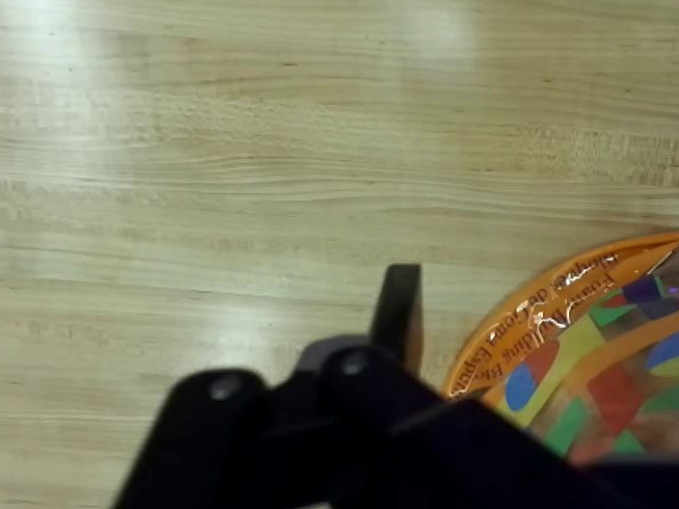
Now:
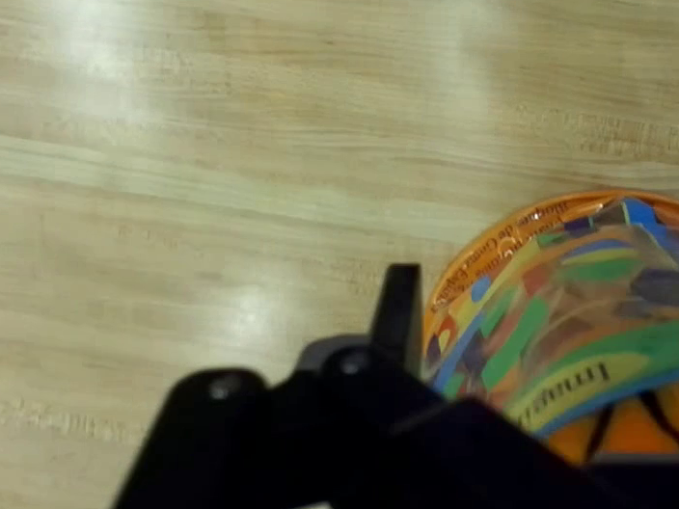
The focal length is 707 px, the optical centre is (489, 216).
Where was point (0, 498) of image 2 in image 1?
out of view
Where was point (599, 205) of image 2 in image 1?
[661, 256]
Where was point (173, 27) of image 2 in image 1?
[77, 58]
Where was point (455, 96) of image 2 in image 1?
[461, 124]
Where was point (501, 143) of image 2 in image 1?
[523, 180]
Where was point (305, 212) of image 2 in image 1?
[273, 287]
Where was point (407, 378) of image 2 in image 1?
on the gripper
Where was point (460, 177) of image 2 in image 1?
[473, 229]
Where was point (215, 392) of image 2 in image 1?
on the gripper
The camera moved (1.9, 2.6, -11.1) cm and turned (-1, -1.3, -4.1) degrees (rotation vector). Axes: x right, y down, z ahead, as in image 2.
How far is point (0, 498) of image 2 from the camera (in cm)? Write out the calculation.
Same point in image 1: out of view, so can't triangulate
Depth ≈ 57.4 cm
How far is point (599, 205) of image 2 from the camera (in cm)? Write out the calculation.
Same point in image 1: (661, 256)
Lens distortion: small
With the camera's turn undone = (661, 256) rotated by (1, 1.3, 4.1) degrees = (675, 257)
Parallax in x = 675 - 599 = 76 px
Pixels from centre = 675 - 489 = 186 px
Depth = (focal length * move right - pixels from centre * move ahead) / parallax = (707 * 1.9 - 186 * (-11.1)) / 76 = (1343.3 - (-2064.6)) / 76 = 3407.9 / 76 = 44.8 cm
